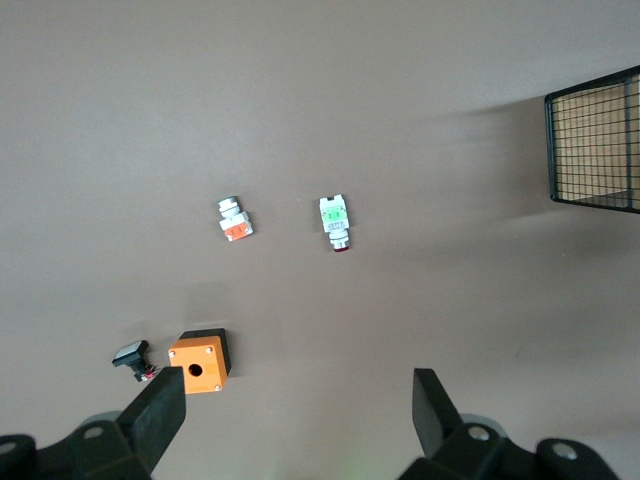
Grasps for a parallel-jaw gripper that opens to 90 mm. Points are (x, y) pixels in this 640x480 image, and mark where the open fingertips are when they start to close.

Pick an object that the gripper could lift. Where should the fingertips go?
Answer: [[318, 227], [353, 220]]

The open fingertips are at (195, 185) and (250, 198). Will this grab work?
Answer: No

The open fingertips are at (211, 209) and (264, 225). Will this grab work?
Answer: Yes

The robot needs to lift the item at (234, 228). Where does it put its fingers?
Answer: [[218, 224], [253, 210]]

